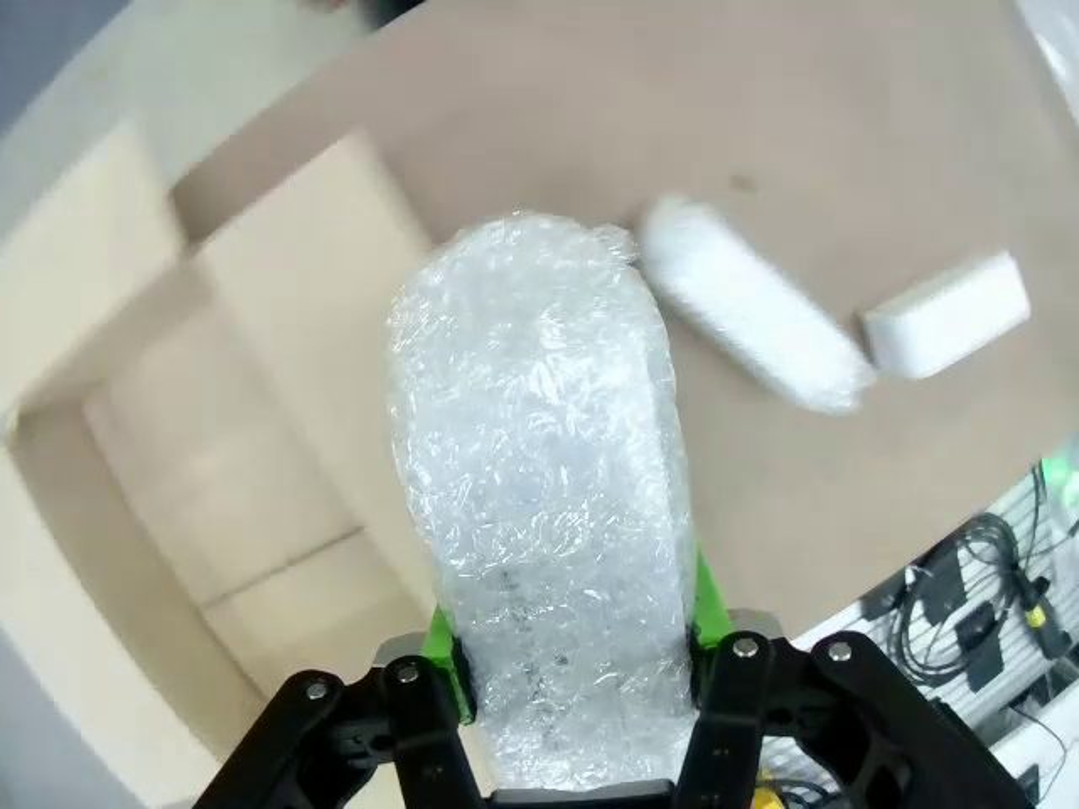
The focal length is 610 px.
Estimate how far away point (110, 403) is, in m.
0.44
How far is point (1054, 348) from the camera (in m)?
0.43
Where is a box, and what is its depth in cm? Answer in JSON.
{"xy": [235, 455], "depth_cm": 44.8}
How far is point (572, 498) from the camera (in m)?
0.11
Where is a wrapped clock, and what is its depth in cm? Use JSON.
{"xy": [540, 508], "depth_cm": 10.8}
